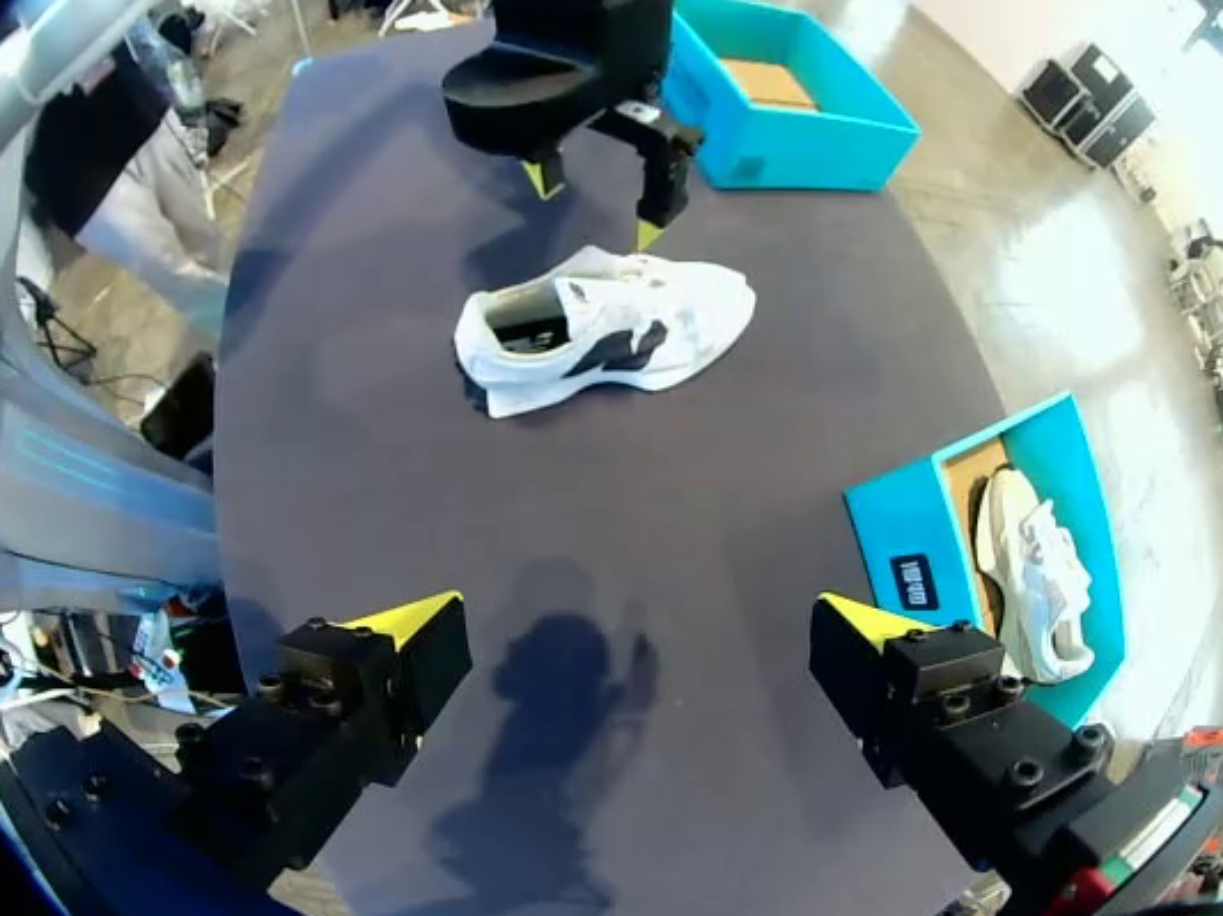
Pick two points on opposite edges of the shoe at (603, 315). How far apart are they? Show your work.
True size ≈ 12.2 cm
Endpoints: (591, 246), (615, 381)
Size in the image = √((615 - 591)² + (381 - 246)²) = 137 px
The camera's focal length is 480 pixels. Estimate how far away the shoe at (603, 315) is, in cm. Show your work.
Distance = focal length × true size / size in the image = 480 × 12.2 / 137 = 42.7 cm
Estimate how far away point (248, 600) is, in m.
0.332
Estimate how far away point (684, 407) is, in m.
0.470
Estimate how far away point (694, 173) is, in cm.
57.6
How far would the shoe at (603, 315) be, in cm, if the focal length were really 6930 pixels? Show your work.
Distance = focal length × true size / size in the image = 6930 × 12.2 / 137 = 617.1 cm
